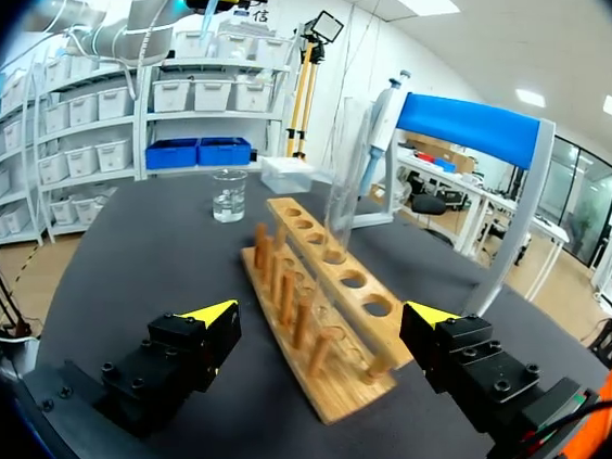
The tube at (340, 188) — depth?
0.159m.

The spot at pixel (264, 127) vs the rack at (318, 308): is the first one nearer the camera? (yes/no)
No.

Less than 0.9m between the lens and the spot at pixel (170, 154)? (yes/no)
No.

